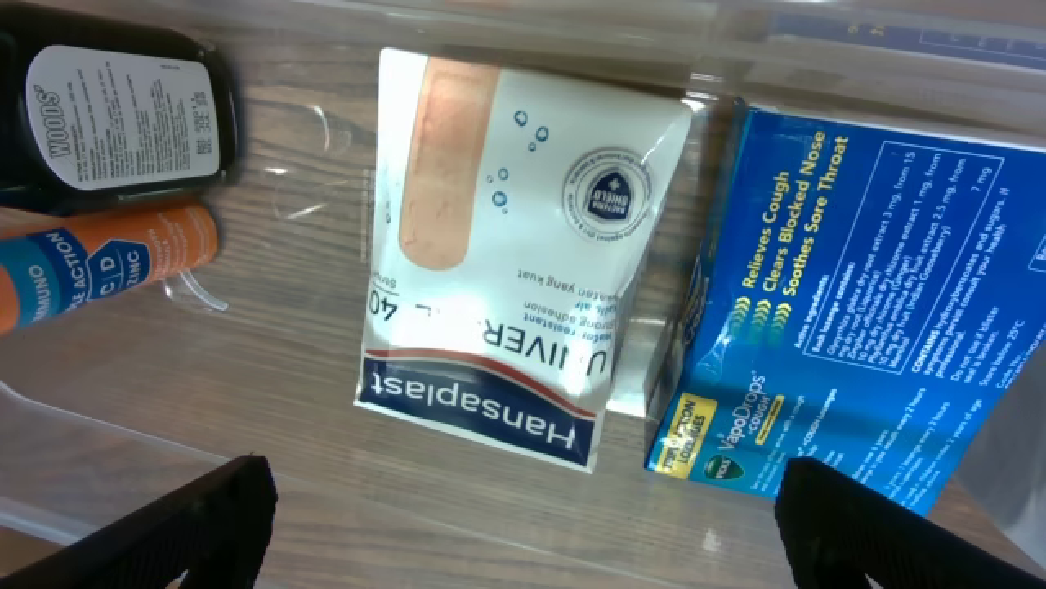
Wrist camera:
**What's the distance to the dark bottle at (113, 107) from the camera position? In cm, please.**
It's about 14.9 cm away.

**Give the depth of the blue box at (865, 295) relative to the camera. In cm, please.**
That's 12.6 cm.

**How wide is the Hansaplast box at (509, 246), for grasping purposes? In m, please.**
The Hansaplast box at (509, 246): about 0.073 m.

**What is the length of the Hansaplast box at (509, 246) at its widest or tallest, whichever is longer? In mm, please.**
103 mm or so.

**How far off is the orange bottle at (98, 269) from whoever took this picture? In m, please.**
0.160 m from the camera.

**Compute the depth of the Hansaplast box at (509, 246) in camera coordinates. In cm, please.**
13.8 cm from the camera.

